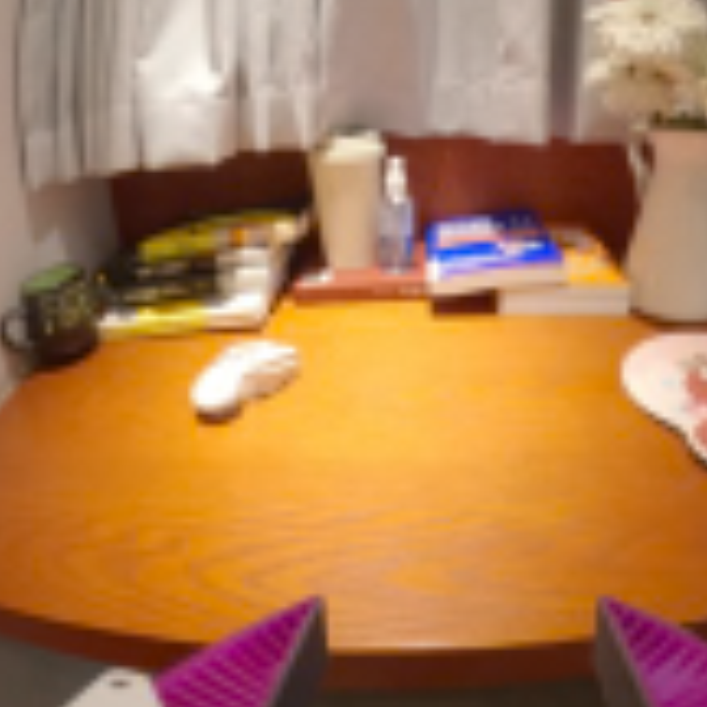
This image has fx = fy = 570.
What's the camera depth reading for the spot at (677, 507)? Answer in a sentence. Relative to the camera, the spot at (677, 507) sits at a depth of 0.299 m.
Depth estimate for the spot at (500, 114), please. Answer in a sentence. From the look of it, the spot at (500, 114) is 0.561 m from the camera.
For the spot at (507, 166) and the spot at (572, 500), how much farther from the camera is the first? Answer in a sentence. The spot at (507, 166) is farther from the camera than the spot at (572, 500) by 0.369 m.
Can you tell me which is farther away, the spot at (533, 526) or the spot at (212, 415)? Answer in a sentence. Depth comparison of the spot at (533, 526) and the spot at (212, 415): the farther is the spot at (212, 415).
